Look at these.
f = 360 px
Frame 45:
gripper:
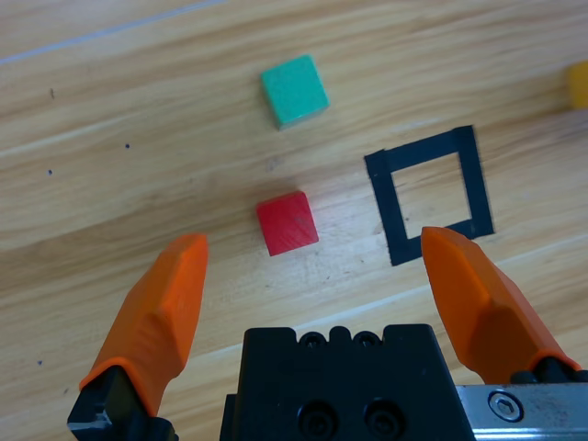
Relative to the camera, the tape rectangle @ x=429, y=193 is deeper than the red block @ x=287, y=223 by 4.8 cm.
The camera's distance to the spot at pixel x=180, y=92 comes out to 29.6 cm.
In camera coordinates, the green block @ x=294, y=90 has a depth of 26.4 cm.
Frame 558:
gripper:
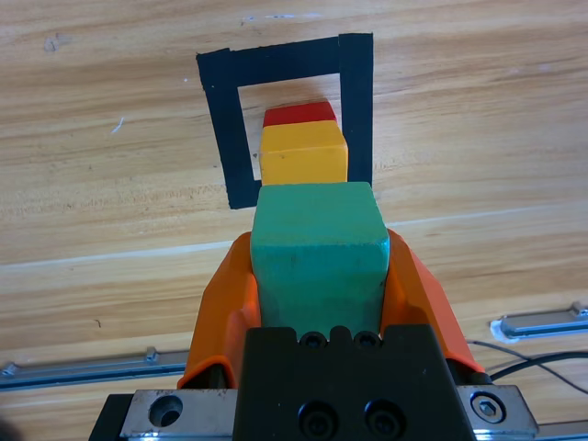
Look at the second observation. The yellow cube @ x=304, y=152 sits 15.6 cm from the camera.
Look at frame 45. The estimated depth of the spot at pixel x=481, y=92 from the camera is 31.5 cm.
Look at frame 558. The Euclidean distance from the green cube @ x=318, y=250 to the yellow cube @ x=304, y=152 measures 6.4 cm.
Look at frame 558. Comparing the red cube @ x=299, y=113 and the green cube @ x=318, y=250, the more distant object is the red cube.
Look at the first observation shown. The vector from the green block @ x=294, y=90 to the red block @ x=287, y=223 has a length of 9.8 cm.
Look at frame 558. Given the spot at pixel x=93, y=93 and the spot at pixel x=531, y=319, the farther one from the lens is the spot at pixel x=531, y=319.
